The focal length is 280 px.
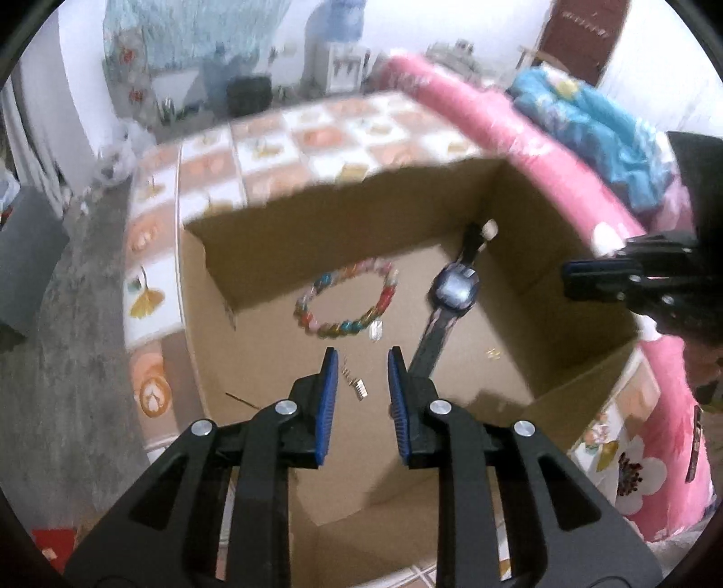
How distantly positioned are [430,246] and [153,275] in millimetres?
314

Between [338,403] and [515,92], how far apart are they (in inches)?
35.42

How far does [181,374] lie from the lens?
19.9 cm

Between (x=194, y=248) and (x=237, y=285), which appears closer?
(x=194, y=248)

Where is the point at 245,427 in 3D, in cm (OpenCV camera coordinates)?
(-3.5, 4.1, 6.8)

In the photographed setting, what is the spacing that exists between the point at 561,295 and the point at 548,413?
0.398 feet

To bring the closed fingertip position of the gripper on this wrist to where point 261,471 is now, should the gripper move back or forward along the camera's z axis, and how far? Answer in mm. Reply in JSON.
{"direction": "back", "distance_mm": 79}

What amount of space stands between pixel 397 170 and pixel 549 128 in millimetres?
632

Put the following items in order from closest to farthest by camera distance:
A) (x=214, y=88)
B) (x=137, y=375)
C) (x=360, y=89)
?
(x=137, y=375) → (x=214, y=88) → (x=360, y=89)

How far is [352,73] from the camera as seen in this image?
4.839 ft

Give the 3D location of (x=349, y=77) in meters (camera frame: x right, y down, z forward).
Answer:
(-0.098, -1.431, 1.492)

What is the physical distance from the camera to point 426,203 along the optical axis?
0.805ft

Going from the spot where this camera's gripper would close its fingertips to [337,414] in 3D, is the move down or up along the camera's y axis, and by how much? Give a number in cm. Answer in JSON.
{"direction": "down", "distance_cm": 6.7}

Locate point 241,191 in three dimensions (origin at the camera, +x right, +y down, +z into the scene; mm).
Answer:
(-160, -125, 321)

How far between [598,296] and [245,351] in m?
0.263

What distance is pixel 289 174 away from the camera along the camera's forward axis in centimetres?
34.5

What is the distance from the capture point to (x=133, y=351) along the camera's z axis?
199mm

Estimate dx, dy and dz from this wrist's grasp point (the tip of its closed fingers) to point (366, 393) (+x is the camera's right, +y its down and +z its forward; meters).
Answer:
(0.002, 0.052, 0.085)

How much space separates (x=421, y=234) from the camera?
11.31 inches

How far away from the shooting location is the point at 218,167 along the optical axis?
1.131 feet

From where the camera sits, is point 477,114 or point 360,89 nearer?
point 477,114

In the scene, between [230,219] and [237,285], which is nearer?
[230,219]

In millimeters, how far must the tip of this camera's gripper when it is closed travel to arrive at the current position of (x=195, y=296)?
97

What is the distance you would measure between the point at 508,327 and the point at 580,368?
94mm

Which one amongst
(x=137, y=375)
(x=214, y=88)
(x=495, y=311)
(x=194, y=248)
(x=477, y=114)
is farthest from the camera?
(x=214, y=88)

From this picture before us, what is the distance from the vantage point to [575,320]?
0.711 feet

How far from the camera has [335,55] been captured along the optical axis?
1298 millimetres
